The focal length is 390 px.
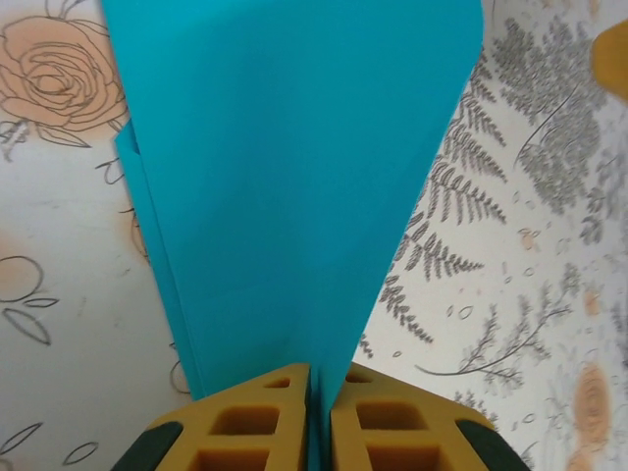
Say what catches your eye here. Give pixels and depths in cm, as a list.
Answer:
- cyan paper plane (294, 177): 10.6 cm

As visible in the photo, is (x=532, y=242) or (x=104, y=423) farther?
(x=532, y=242)

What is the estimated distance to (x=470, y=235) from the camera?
0.156m

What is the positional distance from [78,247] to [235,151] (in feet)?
0.145

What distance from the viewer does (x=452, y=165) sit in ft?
0.513

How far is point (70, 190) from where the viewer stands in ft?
0.269

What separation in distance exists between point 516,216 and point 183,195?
5.97 inches

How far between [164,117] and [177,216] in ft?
0.081

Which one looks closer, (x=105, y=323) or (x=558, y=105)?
(x=105, y=323)

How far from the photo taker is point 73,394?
0.077m

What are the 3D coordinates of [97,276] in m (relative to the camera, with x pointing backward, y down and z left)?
(-0.083, 0.009, 0.046)

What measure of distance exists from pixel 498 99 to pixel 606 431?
0.177 m

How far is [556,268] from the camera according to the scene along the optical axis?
192 mm

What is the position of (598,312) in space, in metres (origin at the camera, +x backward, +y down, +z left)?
(-0.209, 0.042, -0.158)

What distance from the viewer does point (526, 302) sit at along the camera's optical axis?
17.2 centimetres

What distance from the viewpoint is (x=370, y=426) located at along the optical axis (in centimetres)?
7.3

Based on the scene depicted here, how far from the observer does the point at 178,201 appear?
94 mm

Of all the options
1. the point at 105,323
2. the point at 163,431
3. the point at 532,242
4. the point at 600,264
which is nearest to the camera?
the point at 163,431
